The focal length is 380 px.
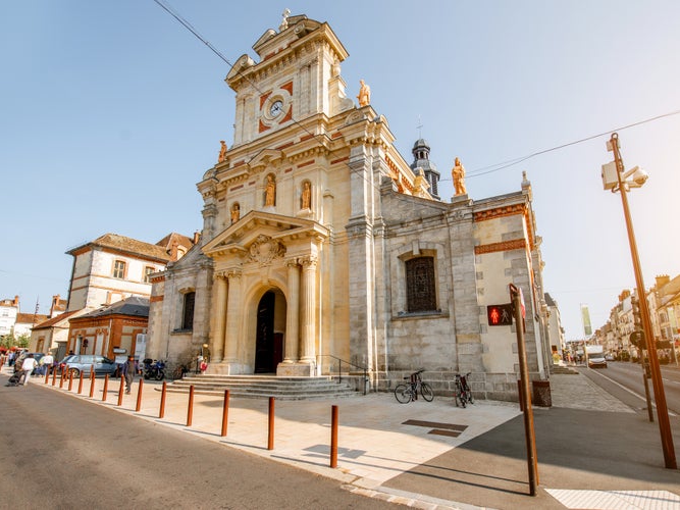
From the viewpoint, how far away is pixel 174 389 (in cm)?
1635

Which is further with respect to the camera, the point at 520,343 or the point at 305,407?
the point at 305,407

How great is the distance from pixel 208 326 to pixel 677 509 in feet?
65.2

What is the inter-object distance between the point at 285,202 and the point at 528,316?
1235 cm

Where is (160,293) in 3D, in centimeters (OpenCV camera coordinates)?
(-1187, 252, 2456)

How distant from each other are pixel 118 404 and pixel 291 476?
9.00m

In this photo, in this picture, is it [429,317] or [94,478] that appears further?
[429,317]

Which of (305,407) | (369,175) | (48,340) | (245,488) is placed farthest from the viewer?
(48,340)

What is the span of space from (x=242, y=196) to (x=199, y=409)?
1323cm

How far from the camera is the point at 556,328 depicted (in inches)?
2040

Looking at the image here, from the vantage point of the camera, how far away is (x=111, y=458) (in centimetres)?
609

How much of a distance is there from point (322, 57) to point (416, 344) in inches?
620

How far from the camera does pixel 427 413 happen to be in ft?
35.3

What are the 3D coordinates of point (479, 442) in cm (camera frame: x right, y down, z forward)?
(277, 371, 750)

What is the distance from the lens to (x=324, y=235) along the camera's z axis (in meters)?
17.2

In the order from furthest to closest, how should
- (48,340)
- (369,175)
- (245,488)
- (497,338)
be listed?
(48,340) > (369,175) > (497,338) > (245,488)

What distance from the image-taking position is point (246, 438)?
24.6ft

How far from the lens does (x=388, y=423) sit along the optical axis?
9.16 metres

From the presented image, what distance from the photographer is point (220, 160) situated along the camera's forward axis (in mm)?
23727

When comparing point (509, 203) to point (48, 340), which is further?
point (48, 340)

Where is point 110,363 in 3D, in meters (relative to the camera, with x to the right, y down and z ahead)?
(-15.30, 7.23, 24.69)

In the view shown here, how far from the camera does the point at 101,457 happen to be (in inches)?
242

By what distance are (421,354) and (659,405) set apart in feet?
30.6
